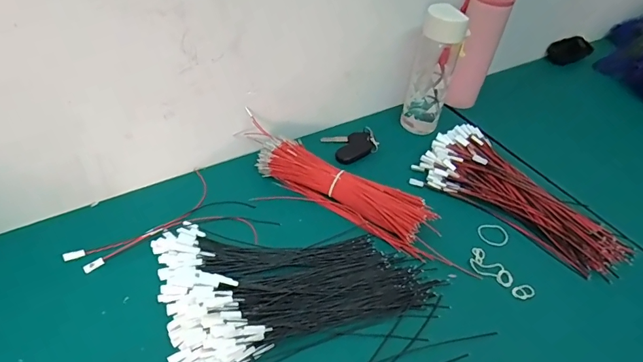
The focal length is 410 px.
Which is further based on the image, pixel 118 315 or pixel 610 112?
pixel 610 112

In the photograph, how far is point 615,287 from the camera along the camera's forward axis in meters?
0.486

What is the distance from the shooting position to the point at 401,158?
1.978ft

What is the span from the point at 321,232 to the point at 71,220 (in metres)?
0.292

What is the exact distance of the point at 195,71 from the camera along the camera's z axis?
469 mm

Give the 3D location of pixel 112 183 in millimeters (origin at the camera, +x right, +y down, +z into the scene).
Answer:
(-254, 3, 507)

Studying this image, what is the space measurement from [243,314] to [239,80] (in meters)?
0.287

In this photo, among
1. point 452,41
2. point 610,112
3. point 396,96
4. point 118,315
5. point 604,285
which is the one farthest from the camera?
point 610,112

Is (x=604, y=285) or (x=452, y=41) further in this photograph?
(x=452, y=41)

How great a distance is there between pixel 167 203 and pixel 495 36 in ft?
1.759

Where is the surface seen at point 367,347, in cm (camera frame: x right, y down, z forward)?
(4.6, 16.5, 40.8)

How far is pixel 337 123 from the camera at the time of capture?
64.8cm

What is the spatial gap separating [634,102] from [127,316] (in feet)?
3.057

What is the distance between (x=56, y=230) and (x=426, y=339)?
0.425 meters

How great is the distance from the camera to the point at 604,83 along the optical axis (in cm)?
80.8

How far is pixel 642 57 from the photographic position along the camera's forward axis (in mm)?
759

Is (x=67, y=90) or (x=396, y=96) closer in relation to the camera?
(x=67, y=90)

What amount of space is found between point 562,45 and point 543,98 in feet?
0.566

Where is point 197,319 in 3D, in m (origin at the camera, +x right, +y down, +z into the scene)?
(-0.114, 0.128, 0.383)

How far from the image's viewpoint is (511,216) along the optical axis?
539 millimetres

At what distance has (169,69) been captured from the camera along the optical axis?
0.452 meters

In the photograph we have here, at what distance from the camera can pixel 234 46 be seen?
49.2 cm

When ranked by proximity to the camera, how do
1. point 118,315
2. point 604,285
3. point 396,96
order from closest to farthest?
1. point 118,315
2. point 604,285
3. point 396,96
